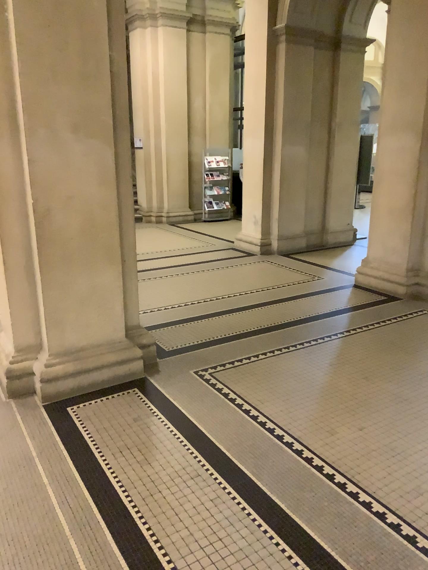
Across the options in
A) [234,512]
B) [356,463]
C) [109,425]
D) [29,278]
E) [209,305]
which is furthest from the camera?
[209,305]

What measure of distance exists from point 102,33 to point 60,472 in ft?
8.44

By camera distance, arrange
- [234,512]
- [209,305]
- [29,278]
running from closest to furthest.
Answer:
[234,512] < [29,278] < [209,305]

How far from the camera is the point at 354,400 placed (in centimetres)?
309

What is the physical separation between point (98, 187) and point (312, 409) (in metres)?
1.98

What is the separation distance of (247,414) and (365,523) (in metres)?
1.00

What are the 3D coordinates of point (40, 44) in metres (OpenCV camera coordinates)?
(-0.98, -1.33, 2.69)

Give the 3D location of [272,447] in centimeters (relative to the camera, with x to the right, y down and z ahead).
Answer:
(32, 93, 262)

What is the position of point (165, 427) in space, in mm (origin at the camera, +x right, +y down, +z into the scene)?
(-284, 878, 2801)

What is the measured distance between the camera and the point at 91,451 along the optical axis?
2.58 metres

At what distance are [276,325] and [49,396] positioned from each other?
2.15 meters

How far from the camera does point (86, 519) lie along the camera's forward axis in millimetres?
2111

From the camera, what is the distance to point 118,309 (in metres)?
3.39

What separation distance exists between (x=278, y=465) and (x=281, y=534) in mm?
469

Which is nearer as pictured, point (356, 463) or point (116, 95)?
point (356, 463)

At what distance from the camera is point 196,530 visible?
2049mm

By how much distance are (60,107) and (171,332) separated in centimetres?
215

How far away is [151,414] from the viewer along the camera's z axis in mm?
2949

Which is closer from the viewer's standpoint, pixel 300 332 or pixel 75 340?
pixel 75 340

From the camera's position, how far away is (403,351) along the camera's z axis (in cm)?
386

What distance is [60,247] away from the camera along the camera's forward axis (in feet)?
9.91

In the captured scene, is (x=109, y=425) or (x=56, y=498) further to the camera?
(x=109, y=425)

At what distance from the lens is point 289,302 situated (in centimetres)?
500
